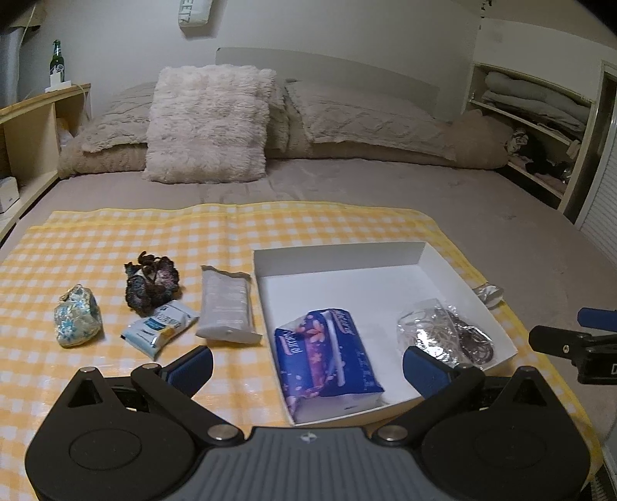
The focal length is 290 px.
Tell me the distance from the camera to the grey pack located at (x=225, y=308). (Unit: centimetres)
35.9 centimeters
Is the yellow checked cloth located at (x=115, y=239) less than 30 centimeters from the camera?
No
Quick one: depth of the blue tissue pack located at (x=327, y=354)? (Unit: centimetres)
27.7 centimeters
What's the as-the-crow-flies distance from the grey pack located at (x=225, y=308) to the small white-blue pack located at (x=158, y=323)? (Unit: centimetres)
9.6 centimeters
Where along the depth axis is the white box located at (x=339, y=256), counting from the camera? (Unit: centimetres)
46.5 centimeters
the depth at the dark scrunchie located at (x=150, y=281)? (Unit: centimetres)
36.5 centimeters
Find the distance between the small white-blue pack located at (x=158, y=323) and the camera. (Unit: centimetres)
34.0 centimeters
